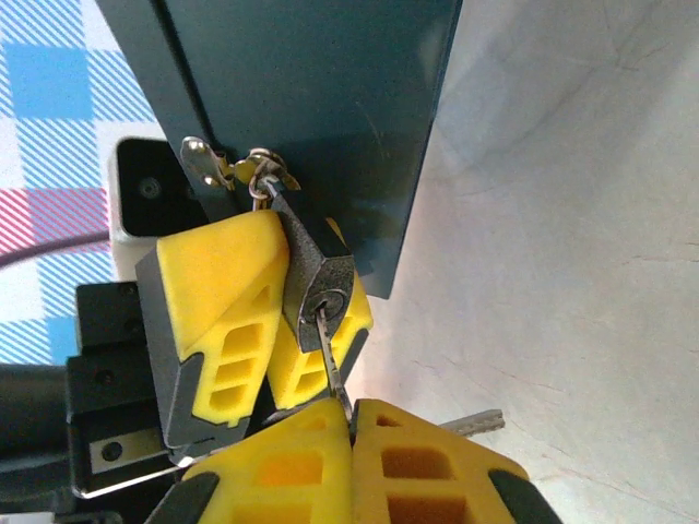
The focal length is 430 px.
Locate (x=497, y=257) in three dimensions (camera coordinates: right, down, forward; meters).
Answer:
(0.074, -0.003, 0.208)

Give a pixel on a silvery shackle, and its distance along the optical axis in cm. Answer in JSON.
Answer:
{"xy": [258, 190], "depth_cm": 12.0}

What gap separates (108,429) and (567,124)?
19.7cm

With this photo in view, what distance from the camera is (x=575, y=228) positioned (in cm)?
16.5

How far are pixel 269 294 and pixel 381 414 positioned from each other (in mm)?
40

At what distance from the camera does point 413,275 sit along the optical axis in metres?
0.290

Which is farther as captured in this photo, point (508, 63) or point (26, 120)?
point (26, 120)

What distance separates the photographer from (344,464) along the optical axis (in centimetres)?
6.5

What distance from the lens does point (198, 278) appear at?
104 millimetres

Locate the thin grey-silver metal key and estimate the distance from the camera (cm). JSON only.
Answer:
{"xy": [330, 360], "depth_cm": 10.1}

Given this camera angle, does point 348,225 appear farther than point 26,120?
No

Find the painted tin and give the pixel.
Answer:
(328,97)

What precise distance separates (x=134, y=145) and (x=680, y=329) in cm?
20.5

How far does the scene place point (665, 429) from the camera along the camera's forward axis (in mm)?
137

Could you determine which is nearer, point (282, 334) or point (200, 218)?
point (282, 334)

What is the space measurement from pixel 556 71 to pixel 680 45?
0.046 metres

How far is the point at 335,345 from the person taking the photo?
129 millimetres

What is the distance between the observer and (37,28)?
1.720ft

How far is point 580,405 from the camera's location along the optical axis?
168mm

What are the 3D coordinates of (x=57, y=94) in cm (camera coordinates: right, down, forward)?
(-36.7, -21.6, 54.3)
